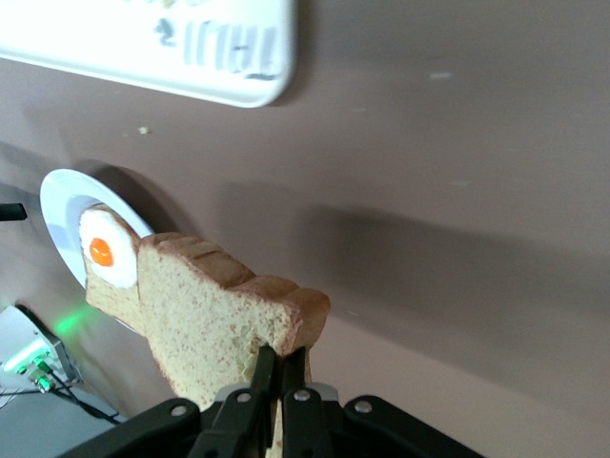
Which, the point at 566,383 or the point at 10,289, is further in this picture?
the point at 10,289

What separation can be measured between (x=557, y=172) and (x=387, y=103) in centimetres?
9.3

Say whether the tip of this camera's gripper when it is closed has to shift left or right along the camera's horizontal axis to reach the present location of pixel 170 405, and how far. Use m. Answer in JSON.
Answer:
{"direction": "left", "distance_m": 0.030}

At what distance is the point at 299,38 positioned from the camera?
213 mm

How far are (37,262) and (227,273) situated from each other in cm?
61.5

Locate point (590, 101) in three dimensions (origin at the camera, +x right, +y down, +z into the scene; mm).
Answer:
(125, -57, 161)

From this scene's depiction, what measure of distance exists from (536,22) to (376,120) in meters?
0.085

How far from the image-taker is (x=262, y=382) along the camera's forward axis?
0.422 feet

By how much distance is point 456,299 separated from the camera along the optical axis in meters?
0.244

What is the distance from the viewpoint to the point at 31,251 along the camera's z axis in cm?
60.8

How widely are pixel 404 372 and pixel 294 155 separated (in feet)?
0.643

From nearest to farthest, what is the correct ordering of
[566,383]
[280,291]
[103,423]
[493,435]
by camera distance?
1. [280,291]
2. [566,383]
3. [493,435]
4. [103,423]

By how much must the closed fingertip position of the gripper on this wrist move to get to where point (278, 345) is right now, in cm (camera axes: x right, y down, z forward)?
(0.0, -1.5, -2.0)

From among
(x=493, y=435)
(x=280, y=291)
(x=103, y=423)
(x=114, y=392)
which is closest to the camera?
(x=280, y=291)

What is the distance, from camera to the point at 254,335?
152mm

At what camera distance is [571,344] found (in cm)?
21.9

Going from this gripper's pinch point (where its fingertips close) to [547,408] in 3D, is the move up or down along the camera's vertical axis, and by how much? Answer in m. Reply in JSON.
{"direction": "down", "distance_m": 0.062}

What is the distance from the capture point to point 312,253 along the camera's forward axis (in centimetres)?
28.9

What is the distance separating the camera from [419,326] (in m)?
0.271

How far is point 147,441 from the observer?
9.6cm

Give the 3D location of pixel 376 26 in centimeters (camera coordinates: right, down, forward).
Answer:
(3.6, -10.6, 19.0)

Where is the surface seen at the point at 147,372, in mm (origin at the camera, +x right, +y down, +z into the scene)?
(-265, 235, 606)

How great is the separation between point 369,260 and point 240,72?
0.154 m

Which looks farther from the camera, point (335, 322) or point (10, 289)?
point (10, 289)

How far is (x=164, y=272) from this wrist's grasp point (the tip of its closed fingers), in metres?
0.074

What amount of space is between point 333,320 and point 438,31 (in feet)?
0.737

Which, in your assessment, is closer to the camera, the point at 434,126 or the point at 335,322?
the point at 434,126
